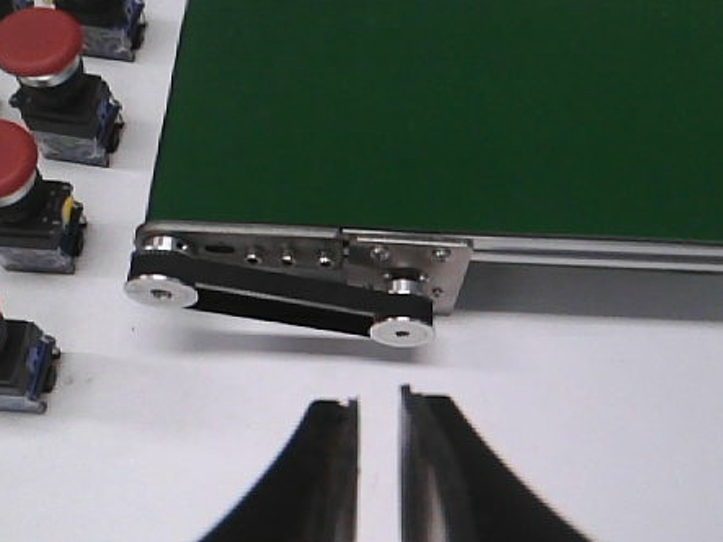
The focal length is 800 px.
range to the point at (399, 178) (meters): 0.323
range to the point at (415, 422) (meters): 0.111
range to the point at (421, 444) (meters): 0.104
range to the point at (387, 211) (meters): 0.316
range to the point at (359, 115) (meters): 0.337
